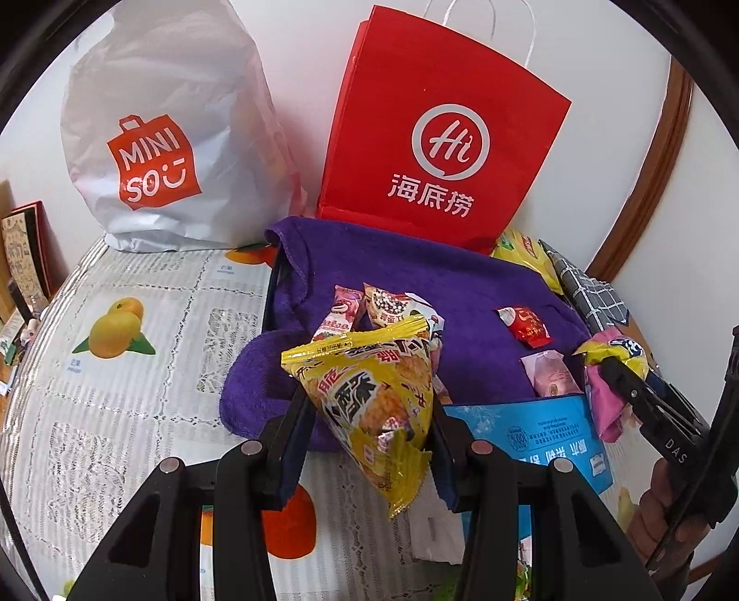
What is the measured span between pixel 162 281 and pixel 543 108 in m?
0.420

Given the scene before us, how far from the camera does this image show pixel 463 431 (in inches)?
3.37

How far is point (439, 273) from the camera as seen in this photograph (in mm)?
326

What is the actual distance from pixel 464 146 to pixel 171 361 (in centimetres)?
32.2

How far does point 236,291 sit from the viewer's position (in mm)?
231

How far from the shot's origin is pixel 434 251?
313 millimetres

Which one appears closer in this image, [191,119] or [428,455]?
[428,455]

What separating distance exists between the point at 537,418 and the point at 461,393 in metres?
0.078

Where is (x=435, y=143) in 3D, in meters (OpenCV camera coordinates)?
(0.070, -0.174, 0.231)

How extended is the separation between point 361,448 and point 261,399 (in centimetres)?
7.6

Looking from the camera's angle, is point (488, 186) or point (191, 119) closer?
point (191, 119)

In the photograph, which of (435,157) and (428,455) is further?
(435,157)

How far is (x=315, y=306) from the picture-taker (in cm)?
24.0

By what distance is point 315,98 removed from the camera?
0.268 meters

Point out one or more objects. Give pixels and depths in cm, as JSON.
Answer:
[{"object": "bench", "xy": [139, 370], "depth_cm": 15.6}, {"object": "white plastic bag", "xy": [171, 139], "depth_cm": 15.4}, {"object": "yellow triangular snack packet", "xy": [370, 398], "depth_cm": 8.6}, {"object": "blue packet", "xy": [545, 435], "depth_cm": 13.8}, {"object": "small red packet", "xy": [527, 326], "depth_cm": 28.1}, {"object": "pale pink packet", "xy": [552, 377], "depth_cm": 22.2}]

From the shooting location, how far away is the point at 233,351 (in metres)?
0.194

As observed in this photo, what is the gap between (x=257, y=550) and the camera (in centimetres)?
4.2

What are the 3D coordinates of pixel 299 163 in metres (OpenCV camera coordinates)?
(-0.087, -0.210, 0.329)
